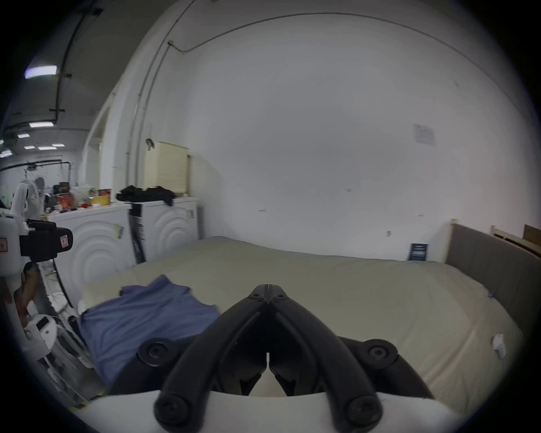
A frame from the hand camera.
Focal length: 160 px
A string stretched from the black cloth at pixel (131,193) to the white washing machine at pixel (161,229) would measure 39.9 cm.
